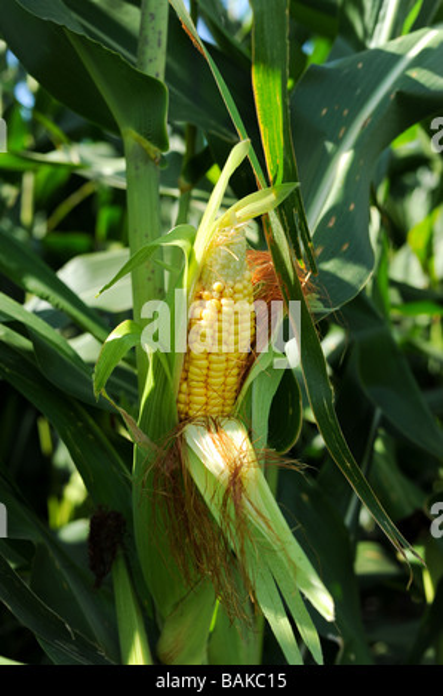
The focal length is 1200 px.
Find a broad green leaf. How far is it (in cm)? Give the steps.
Location: (323, 388)
Endpoints: (270, 213), (400, 548)
Size in the image = sqrt((400 - 270)**2 + (548 - 213)**2) = 359 px
True size ~ 26.1 cm
Depth = focal length * true size / size in the image = 1200 * 26.1 / 359 = 87.2 cm
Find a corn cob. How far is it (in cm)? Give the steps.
Location: (218, 330)
Endpoints: (205, 415), (234, 228)
Size in the image = sqrt((234 - 205)**2 + (415 - 228)**2) = 189 px
True size ~ 13.5 cm
Depth = focal length * true size / size in the image = 1200 * 13.5 / 189 = 85.7 cm
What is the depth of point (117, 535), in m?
1.028
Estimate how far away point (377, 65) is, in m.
1.146
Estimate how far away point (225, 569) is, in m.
0.893
